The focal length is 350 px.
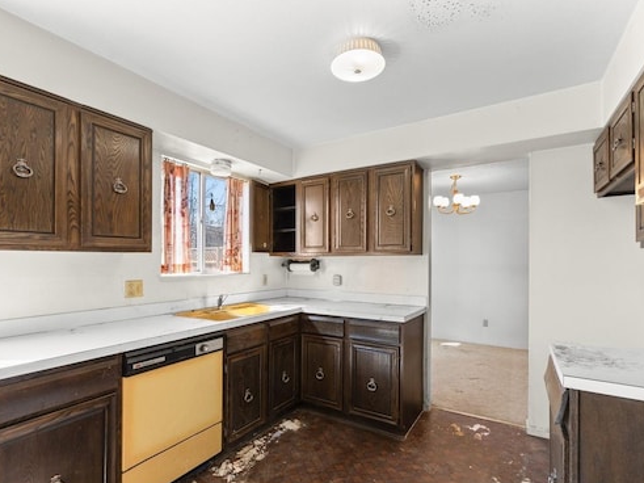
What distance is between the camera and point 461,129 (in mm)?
2761

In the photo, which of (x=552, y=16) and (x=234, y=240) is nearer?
(x=552, y=16)

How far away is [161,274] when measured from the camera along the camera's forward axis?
2.73 meters

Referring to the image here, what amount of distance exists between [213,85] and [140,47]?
49cm

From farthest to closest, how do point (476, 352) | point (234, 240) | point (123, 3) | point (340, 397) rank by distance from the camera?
1. point (476, 352)
2. point (234, 240)
3. point (340, 397)
4. point (123, 3)

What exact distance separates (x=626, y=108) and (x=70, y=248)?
2.95 m

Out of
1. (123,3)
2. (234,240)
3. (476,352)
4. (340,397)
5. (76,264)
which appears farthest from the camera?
(476,352)

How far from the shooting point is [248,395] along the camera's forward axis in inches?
102

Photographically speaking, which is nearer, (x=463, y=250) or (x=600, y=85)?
(x=600, y=85)

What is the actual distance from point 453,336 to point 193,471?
4.69 meters

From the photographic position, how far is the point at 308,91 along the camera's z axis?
2433mm

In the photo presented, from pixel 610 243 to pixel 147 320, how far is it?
3288 millimetres

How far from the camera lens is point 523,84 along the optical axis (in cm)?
232

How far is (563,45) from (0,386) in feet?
10.1

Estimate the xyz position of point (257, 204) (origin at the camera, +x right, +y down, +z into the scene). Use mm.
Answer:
(-669, -384, 3695)

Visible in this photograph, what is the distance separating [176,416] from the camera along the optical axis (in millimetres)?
2054

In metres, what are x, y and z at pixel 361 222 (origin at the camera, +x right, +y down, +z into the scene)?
(0.36, -0.17, 3.18)

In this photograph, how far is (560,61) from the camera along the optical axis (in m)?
2.05

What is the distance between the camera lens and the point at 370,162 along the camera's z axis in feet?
10.5

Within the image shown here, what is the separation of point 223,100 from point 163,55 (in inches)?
23.1

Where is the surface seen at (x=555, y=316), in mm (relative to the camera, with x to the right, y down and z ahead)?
(1777, 578, 2668)

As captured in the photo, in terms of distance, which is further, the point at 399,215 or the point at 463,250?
the point at 463,250

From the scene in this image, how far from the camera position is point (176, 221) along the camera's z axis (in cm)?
292
